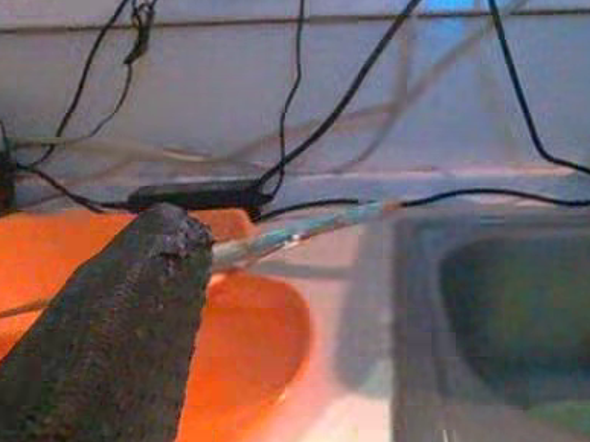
Operator: Quick one: depth of the black power strip @ <198, 194>? Reply in plain English.
Robot: The depth is 24.7 in.
Operator: Estimate the camera's range to point <305, 78>. Reply in plain English.
Robot: Point <305, 78> sits about 24.6 in away.
Operator: What's the distance from my viewpoint to point <64, 409>? Reply in plain English.
Robot: Somewhere near 2.5 in.
Operator: From point <296, 55>, how far is the black power strip @ <198, 194>? Reply in plain English.
Robot: Around 6.7 in.
Operator: distance from camera to point <551, 168>? Reply in plain English.
Robot: I'd estimate 24.4 in.
Operator: Which has the lower depth value, point <403, 119> or point <9, 310>? Reply in plain English.
Robot: Pretty sure it's point <9, 310>.
Operator: Point <398, 243> or point <296, 55>, farther from camera? Reply in plain English.
Robot: Point <296, 55> is deeper.
Operator: How far apart, point to point, are point <551, 168> and point <64, 409>? Reply in plain English.
Robot: It's about 24.8 in.
